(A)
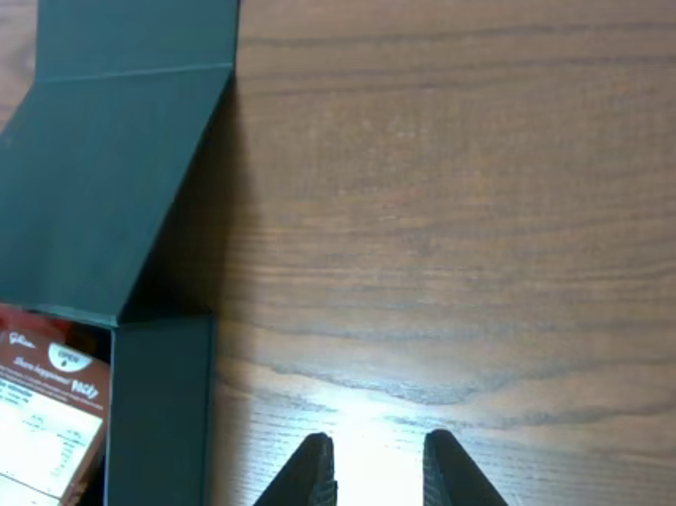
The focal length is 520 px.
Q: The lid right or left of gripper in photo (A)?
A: left
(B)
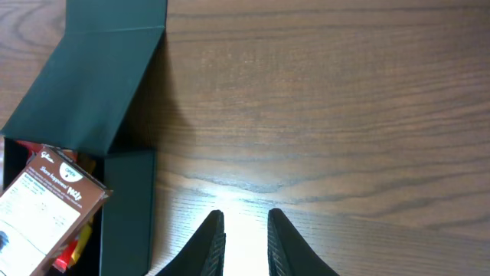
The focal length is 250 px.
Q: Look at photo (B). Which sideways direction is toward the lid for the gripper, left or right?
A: left
